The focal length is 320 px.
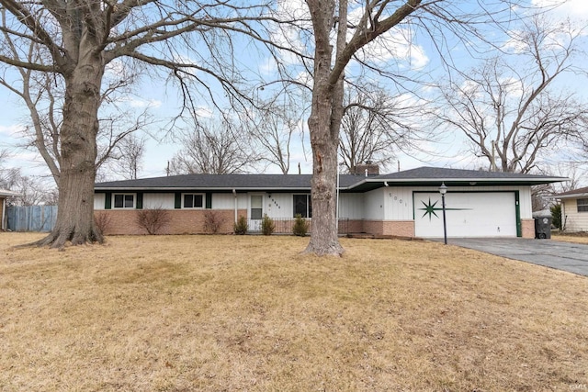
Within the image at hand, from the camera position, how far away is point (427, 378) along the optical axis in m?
2.64

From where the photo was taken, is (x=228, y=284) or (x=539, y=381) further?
(x=228, y=284)

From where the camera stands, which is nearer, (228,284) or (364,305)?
(364,305)

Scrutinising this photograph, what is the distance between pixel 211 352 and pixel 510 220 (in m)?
14.4

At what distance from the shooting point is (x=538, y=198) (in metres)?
29.2

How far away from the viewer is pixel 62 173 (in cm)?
850

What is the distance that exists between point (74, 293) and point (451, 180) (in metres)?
12.1

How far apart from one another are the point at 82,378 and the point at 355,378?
2215mm

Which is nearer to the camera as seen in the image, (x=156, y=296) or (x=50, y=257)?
(x=156, y=296)

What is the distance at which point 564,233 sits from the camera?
17938 millimetres

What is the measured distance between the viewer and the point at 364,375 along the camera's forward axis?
106 inches

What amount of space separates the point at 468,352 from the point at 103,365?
130 inches

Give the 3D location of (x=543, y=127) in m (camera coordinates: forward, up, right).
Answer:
(23.77, 5.07, 18.35)

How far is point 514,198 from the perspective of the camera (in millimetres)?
13523

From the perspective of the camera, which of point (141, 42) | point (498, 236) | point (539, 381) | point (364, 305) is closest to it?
point (539, 381)

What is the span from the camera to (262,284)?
499cm

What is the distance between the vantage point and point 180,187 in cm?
1492

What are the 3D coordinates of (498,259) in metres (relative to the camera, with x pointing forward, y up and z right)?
(7.29, -1.43, 4.61)

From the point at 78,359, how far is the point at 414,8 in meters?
5.98

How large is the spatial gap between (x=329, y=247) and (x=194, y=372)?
4257 mm

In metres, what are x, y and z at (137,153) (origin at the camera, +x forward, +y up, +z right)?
(31.95, 4.18, -15.49)

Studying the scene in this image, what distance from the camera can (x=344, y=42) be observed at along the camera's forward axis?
768 centimetres

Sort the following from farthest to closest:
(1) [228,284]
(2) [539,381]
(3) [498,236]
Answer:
(3) [498,236]
(1) [228,284]
(2) [539,381]
